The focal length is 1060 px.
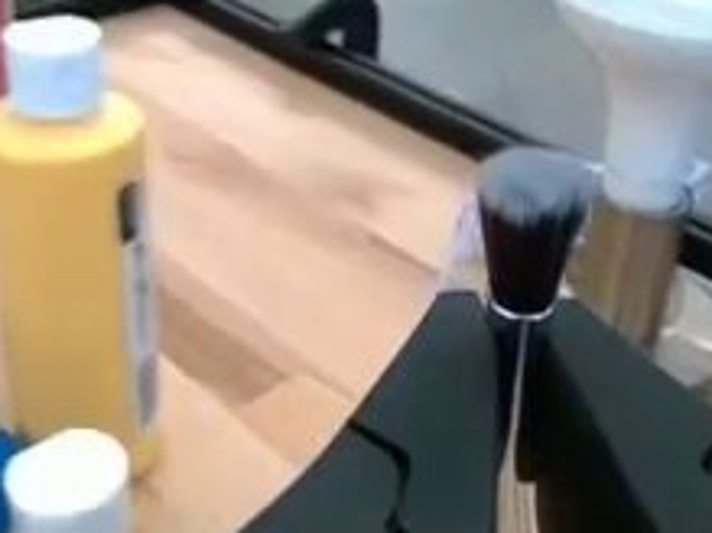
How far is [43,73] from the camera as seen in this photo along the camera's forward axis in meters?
0.30

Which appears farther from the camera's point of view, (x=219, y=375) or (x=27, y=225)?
(x=219, y=375)

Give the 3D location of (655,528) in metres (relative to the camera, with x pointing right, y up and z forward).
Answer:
(0.018, -0.016, 0.064)

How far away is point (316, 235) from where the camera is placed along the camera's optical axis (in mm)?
520

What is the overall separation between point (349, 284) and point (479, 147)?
145 millimetres

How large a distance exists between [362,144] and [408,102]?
0.05 meters

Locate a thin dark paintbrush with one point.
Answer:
(531, 209)

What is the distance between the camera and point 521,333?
9.6cm

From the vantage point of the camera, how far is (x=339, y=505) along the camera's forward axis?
6.6 centimetres

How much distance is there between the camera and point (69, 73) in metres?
0.30

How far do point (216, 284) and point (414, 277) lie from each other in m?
0.09

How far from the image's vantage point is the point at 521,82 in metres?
2.78

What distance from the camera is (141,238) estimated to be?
33.4cm

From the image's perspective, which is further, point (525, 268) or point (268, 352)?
point (268, 352)

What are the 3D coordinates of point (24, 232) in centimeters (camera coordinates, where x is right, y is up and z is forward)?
(-9.8, 1.1, 31.7)

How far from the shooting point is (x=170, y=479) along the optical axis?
1.267ft

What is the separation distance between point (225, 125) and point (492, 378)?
0.54m
